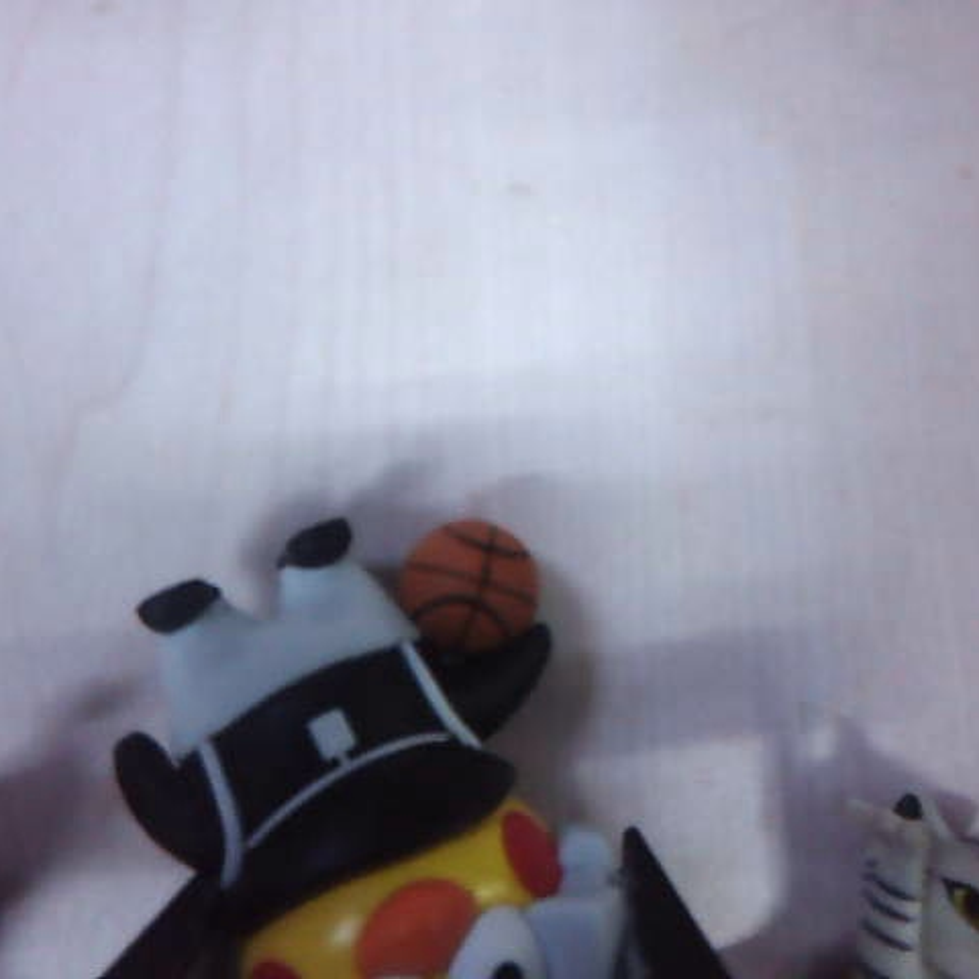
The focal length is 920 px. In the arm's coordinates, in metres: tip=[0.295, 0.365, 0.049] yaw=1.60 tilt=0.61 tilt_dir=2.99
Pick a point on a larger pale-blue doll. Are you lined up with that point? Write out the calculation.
Larger pale-blue doll: at (341, 755)
Going straight down, the gripper lands at: (439, 847)
Offset right in the image ≈ -0.010 m
Offset up in the image ≈ 0.012 m
Image right, in the arm's axes = (cos(yaw), sin(yaw)) = (cos(1.60), sin(1.60)) = (-0.029, 1.000)
Image up, in the arm's axes = (-sin(yaw), cos(yaw)) = (-1.000, -0.029)
Move = offset right × image right + offset up × image up = -0.010 × (-0.029, 1.000) + 0.012 × (-1.000, -0.029) = (-0.012, -0.010) m
New position = tip + move = (0.295, 0.365) + (-0.012, -0.010) = (0.283, 0.355) m
Length of the move = √((-0.012)² + (-0.010)²) = 0.016 m
Lined up (within 0.02 m)? 0.016 < 0.02, so yes
